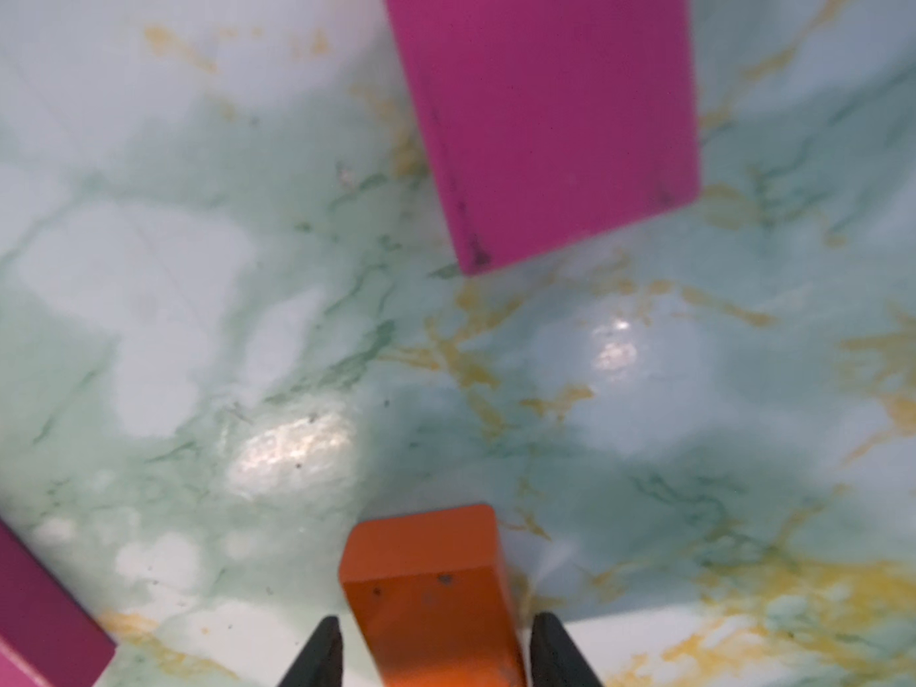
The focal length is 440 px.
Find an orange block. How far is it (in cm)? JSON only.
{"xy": [423, 569], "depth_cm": 7.9}
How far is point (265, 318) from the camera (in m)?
0.07
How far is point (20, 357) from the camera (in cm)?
8.0
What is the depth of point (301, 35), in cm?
5.8
